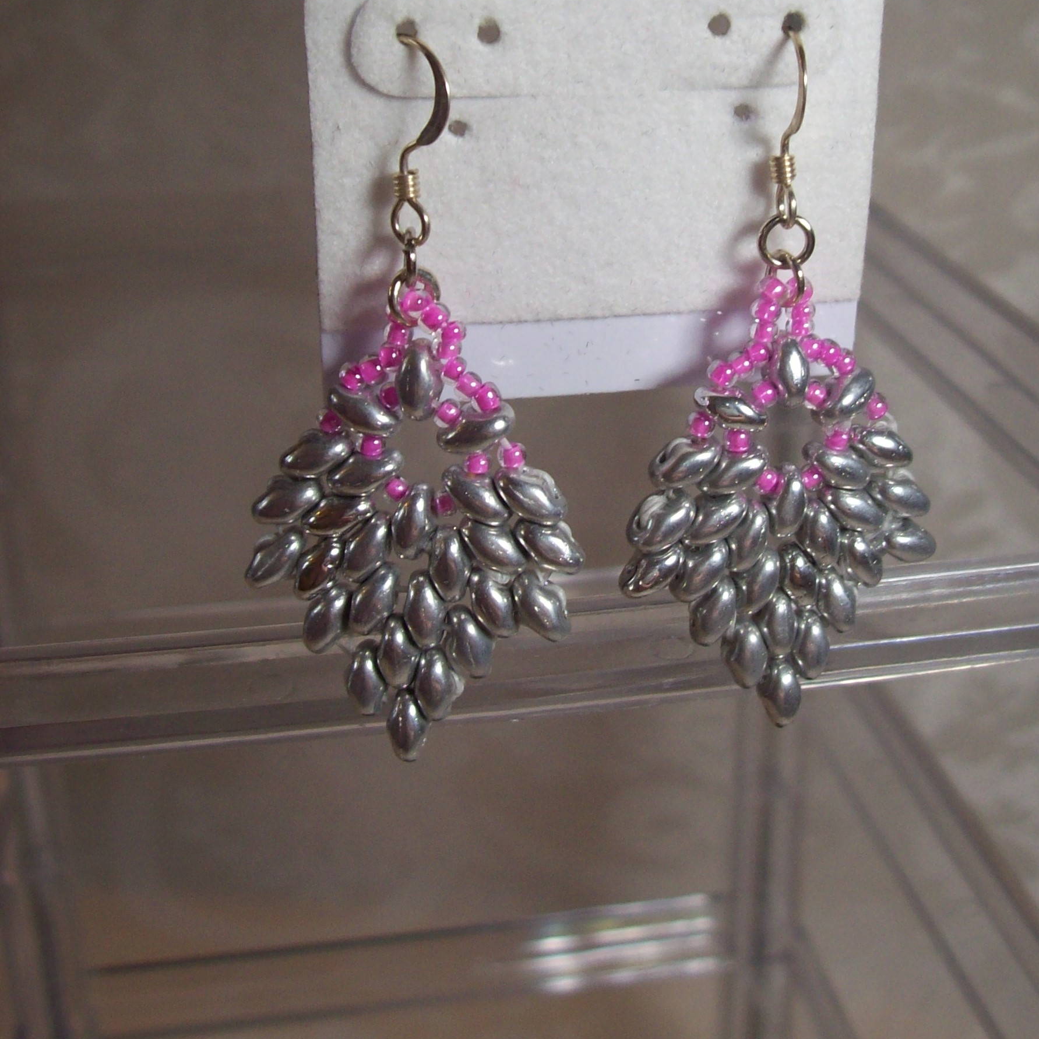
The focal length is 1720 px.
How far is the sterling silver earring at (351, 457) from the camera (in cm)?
11.5
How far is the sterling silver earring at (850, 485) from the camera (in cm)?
12.1
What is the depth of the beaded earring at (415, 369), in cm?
11.5
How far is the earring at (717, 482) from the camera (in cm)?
12.1
